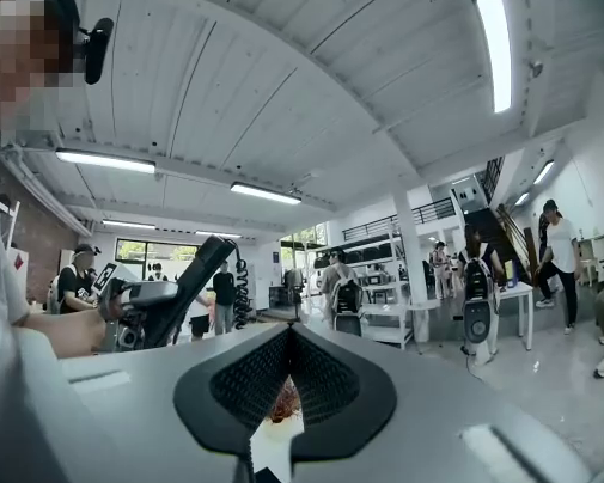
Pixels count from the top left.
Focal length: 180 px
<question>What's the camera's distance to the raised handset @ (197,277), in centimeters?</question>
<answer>~21.4 centimeters</answer>
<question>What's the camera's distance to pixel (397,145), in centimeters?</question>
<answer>~201.7 centimeters</answer>
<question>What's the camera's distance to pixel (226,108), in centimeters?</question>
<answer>~145.9 centimeters</answer>
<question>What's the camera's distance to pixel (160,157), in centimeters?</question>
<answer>~187.2 centimeters</answer>
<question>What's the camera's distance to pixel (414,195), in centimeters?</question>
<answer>~786.9 centimeters</answer>
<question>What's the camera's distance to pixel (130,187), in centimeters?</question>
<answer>~233.1 centimeters</answer>
